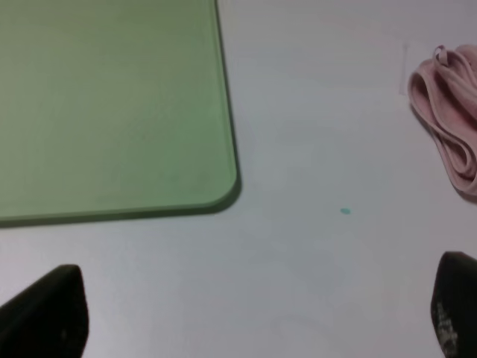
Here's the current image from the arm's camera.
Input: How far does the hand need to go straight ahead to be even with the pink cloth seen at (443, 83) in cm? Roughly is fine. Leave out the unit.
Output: 35
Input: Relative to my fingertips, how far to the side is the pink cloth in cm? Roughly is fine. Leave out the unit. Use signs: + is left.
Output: -20
